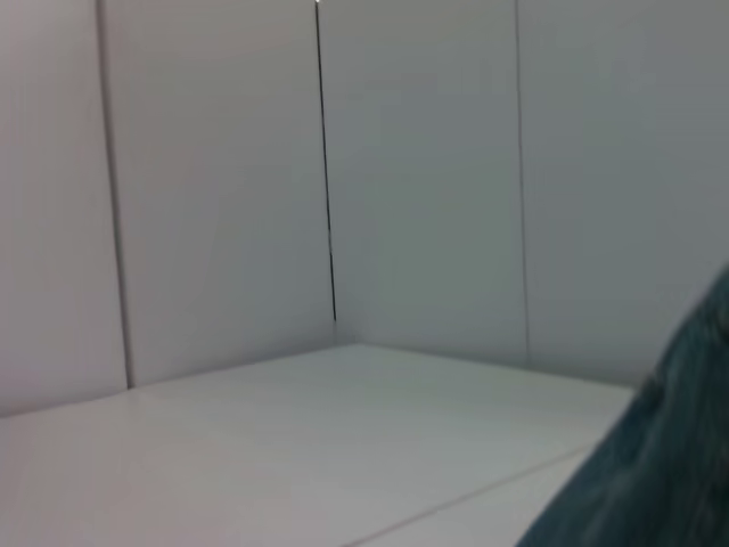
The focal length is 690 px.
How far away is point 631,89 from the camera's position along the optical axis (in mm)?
798

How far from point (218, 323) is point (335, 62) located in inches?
18.55

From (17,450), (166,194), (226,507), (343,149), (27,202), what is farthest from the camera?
(343,149)

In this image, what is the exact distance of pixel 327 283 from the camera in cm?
116.9

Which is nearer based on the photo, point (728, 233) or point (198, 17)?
point (728, 233)

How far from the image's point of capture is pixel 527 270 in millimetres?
919

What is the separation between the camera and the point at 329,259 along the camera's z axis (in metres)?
1.18

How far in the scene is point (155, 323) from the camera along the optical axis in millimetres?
972

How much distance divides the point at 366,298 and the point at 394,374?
253mm

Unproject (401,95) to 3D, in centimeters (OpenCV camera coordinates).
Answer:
(6.8, -27.9, 106.3)

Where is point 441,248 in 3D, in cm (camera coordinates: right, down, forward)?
(12.5, -4.3, 102.9)

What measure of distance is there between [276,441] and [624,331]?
0.43 metres

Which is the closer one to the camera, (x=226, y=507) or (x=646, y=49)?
(x=226, y=507)

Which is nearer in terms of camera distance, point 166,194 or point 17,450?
point 17,450

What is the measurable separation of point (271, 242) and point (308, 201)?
0.10 m

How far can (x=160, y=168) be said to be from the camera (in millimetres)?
973

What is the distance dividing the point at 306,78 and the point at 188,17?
216mm

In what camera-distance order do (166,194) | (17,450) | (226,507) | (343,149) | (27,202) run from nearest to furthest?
(226,507)
(17,450)
(27,202)
(166,194)
(343,149)

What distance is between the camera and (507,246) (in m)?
0.94

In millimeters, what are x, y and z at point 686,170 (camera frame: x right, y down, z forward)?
(355, -116, 757)

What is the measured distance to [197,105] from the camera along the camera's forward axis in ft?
3.31

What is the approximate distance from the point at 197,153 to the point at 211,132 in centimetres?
3.9

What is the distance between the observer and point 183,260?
1.00 metres
